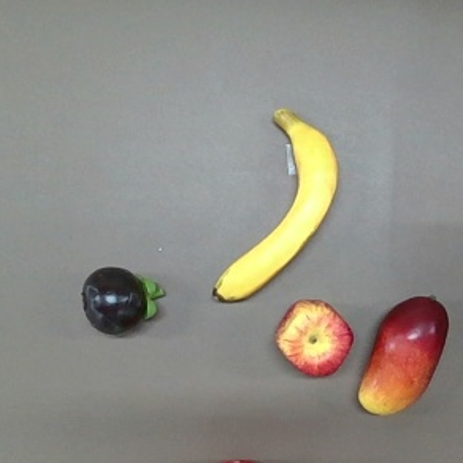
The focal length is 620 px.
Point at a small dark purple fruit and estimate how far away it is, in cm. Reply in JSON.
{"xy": [119, 300], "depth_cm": 55.7}
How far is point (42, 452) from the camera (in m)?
0.613
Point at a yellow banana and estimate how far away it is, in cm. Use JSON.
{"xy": [259, 265], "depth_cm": 57.2}
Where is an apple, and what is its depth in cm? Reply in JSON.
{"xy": [313, 333], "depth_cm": 55.2}
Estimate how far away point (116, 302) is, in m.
0.556
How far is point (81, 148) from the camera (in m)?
0.592
